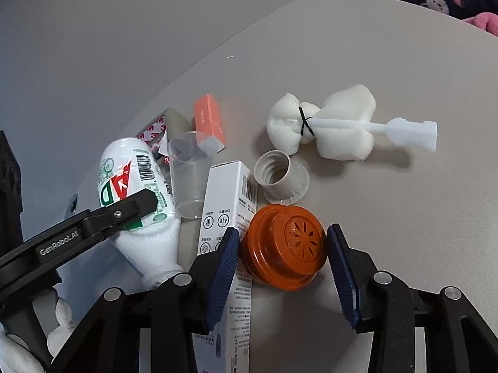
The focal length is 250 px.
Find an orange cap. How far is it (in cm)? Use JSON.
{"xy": [283, 249], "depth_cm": 10.3}
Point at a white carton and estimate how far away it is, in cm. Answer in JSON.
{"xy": [222, 353], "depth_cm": 9.7}
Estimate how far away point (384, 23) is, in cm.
21.8
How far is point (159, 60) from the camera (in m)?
0.300
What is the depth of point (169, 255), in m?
0.154
